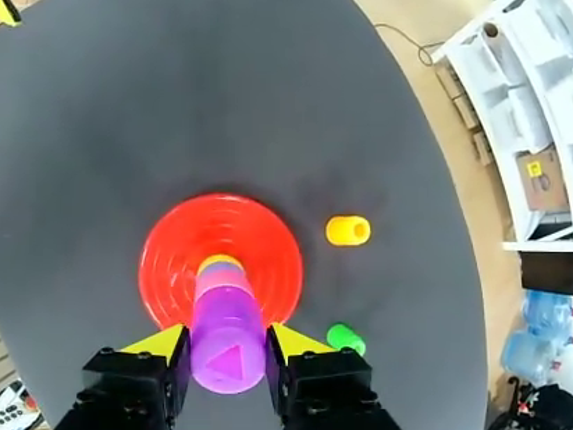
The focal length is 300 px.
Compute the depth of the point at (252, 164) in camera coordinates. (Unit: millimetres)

Maybe 320 mm.

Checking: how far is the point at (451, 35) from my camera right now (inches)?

55 in or so.

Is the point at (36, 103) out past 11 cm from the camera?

yes

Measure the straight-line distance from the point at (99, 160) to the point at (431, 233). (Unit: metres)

My estimate is 0.43 m.

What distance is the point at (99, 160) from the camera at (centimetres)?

The depth is 28 cm.

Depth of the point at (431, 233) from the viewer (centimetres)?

The point at (431, 233) sits about 37 cm away.

